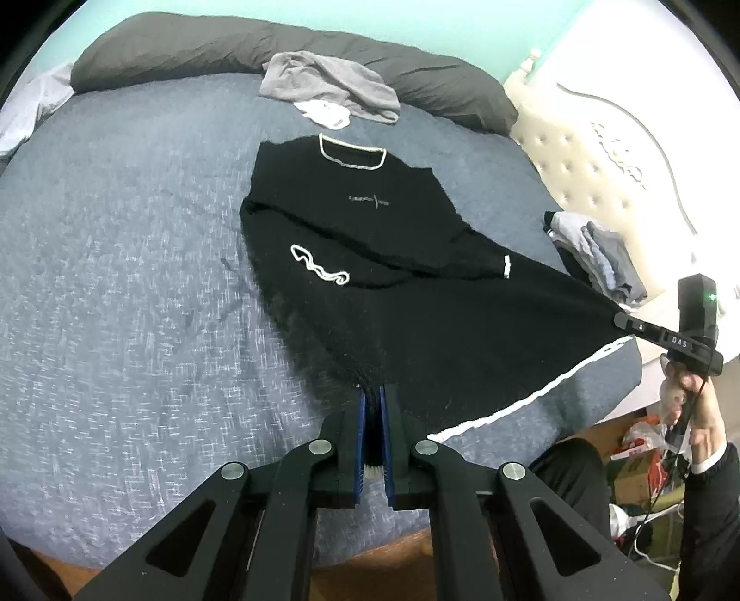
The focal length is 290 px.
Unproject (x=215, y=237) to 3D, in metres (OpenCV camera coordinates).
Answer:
(-0.214, -0.105, 0.340)

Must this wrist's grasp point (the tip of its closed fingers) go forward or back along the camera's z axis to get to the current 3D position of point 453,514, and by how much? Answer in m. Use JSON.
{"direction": "back", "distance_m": 0.082}

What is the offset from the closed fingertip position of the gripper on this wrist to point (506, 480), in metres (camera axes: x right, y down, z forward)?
(0.035, 0.008, -0.072)

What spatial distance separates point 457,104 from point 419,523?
126.8 cm

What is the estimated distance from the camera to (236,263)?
34.2 centimetres

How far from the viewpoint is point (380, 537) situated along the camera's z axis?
0.245m

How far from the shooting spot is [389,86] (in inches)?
30.19

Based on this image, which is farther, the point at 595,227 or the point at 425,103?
the point at 425,103

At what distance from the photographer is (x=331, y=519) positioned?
9.41 inches

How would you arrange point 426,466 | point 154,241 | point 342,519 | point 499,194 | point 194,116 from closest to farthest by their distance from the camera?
1. point 426,466
2. point 342,519
3. point 154,241
4. point 194,116
5. point 499,194

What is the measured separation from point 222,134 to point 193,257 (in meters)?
0.333

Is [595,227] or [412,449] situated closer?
[412,449]

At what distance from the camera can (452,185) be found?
0.669 metres

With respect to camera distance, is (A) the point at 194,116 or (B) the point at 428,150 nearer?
(A) the point at 194,116

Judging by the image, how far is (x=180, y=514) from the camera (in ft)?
0.141

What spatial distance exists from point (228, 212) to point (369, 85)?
2.142 feet

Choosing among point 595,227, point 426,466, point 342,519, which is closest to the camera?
point 426,466

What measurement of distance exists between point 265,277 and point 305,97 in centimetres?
59.0

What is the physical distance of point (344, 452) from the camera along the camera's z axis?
75 mm

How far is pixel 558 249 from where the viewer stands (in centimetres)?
74.3

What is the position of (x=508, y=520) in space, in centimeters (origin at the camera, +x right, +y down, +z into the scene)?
(3.3, 4.9, 4.9)

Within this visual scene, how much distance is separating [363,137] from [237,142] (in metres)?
0.323

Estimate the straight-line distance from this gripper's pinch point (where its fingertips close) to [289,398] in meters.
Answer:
0.194

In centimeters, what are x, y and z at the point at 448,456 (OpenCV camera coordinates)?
(2.2, 4.0, 7.1)

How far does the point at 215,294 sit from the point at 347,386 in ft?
0.642

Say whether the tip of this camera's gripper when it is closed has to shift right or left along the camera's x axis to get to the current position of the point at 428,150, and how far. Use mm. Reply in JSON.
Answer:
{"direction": "right", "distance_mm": 168}

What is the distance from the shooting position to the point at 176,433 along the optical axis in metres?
0.222
